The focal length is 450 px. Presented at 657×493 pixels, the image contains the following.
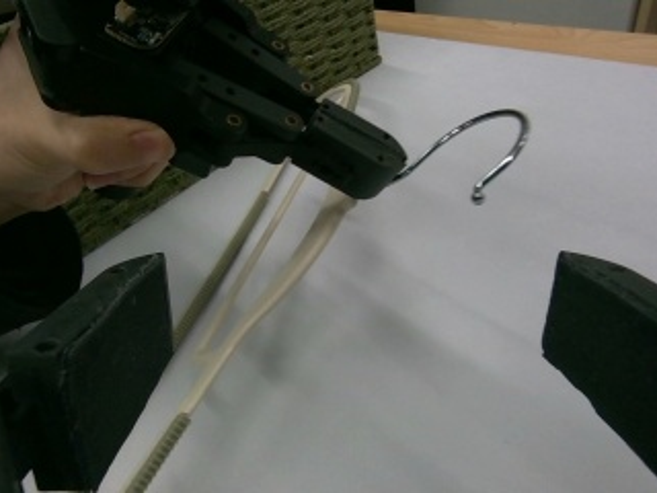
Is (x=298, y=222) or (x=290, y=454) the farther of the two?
(x=298, y=222)

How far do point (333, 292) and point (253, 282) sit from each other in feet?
0.172

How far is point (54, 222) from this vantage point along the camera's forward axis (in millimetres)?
238

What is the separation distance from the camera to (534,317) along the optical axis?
21.3 cm

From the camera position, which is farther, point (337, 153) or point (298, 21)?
point (298, 21)

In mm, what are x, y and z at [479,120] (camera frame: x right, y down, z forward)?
(112, -94, 334)

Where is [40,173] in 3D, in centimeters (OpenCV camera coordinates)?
(-11.7, -2.9, 17.6)

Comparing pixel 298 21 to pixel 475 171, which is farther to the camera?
pixel 298 21

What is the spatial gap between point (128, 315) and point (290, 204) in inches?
9.62

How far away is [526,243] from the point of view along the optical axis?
24.5 centimetres

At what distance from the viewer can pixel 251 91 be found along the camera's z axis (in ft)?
0.568

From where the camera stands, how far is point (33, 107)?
0.154 meters

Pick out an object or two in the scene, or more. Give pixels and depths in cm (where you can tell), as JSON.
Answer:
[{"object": "hook", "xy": [512, 114], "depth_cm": 32.3}, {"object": "hanger", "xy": [292, 276]}]

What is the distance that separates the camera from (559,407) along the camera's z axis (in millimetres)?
182

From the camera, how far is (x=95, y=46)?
0.436 feet

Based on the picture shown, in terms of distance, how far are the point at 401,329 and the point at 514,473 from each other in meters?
0.078

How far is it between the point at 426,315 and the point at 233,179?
0.202 m

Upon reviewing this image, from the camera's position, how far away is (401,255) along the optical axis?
0.848 feet
